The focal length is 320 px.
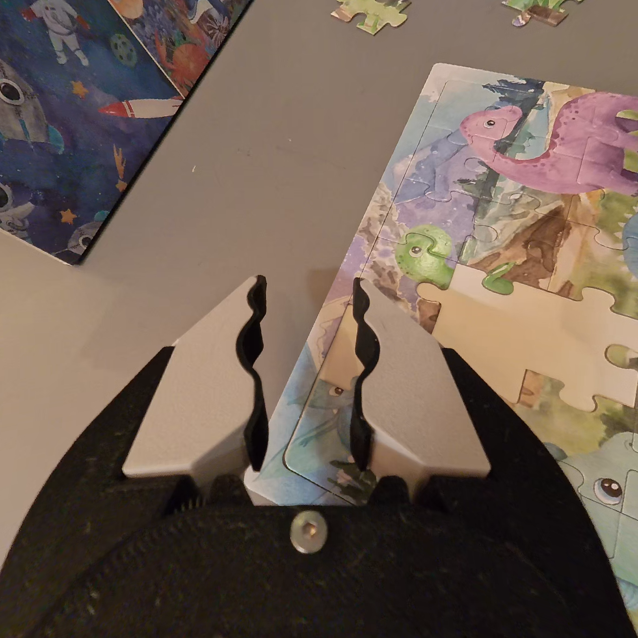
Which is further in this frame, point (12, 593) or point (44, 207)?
point (44, 207)

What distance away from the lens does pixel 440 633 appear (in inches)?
1.63

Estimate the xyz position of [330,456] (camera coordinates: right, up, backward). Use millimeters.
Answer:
(5, -67, -155)

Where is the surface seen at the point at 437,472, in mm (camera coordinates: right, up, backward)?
(23, -30, -63)

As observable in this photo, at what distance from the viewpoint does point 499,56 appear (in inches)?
8.87

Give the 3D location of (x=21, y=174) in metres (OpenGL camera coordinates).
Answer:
(-0.163, 0.079, -0.170)

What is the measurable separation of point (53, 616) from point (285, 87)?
0.950 feet

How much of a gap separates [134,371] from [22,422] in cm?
6.6

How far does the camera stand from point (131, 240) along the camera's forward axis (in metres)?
0.21

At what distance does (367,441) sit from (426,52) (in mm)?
286

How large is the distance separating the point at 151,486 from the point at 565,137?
0.27 metres

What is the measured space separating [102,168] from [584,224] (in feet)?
0.96

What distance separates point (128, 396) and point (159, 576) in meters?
0.04

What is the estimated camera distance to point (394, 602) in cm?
4.4

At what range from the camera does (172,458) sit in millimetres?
64

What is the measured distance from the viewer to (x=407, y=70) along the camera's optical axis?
0.23 metres

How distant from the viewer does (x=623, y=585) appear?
130mm

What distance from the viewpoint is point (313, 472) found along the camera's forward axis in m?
0.15

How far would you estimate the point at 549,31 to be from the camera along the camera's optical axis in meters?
0.23
